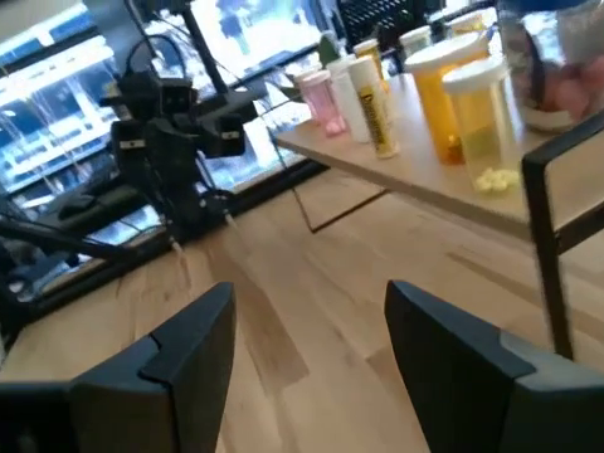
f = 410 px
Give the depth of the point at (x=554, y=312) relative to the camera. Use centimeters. 18.9 cm from the camera.
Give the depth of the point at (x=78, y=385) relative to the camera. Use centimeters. 3.5 cm from the camera.
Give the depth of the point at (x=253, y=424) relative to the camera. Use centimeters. 32.9 cm from the camera.
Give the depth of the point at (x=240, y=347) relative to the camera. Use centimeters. 41.9 cm from the camera.
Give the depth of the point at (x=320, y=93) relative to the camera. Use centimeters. 39.5 cm from the camera.
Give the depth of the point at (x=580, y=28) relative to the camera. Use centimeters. 20.8 cm from the camera.
